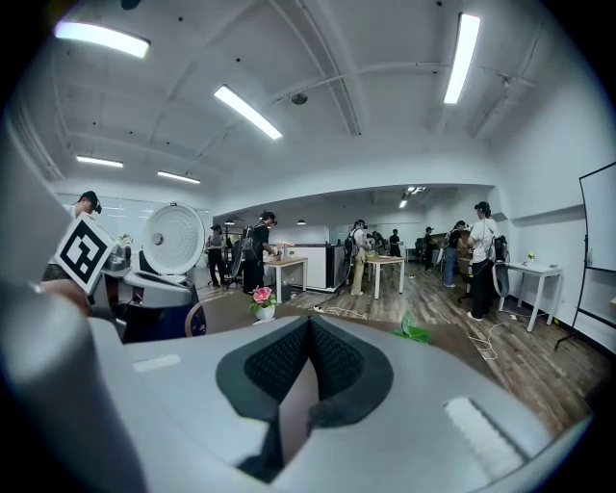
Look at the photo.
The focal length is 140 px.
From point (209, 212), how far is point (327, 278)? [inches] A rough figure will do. My estimate is 197 inches.
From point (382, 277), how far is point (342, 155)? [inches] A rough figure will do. My estimate is 135 inches.
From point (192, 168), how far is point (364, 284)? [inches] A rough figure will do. My estimate is 253 inches.
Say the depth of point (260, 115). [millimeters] 1501 millimeters, roughly.
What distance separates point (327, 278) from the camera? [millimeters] Depth: 2980 millimeters.
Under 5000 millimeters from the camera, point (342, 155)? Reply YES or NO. YES
